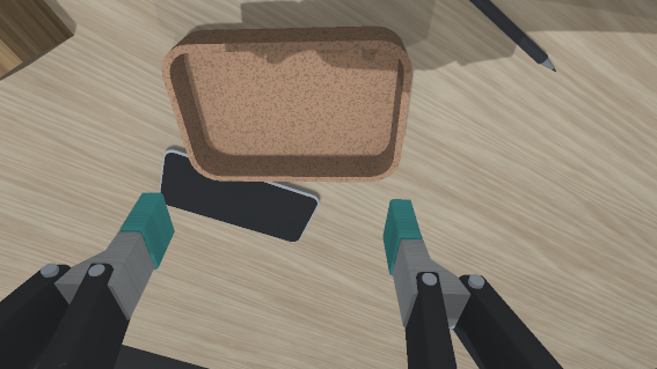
[request] Along the viewing direction, how far away is the phone at (238,200) in cm?
[reply] 34.6 cm
[request] Along the viewing direction, how far away is the tray at (291,102) in cm?
[reply] 28.3 cm
[request] Along the viewing direction, how far away is pixel (249,275) in cm?
[reply] 43.7 cm
[request] Along the viewing direction, how far away is the pen at (504,23) in cm?
[reply] 23.9 cm
[request] Along the viewing direction, how far away is pixel (440,49) in cm?
[reply] 25.7 cm
[request] Along the viewing direction, how far away is pixel (547,208) in cm?
[reply] 35.1 cm
[request] Estimate depth: pixel (121,4). Give it in cm.
[reply] 24.2 cm
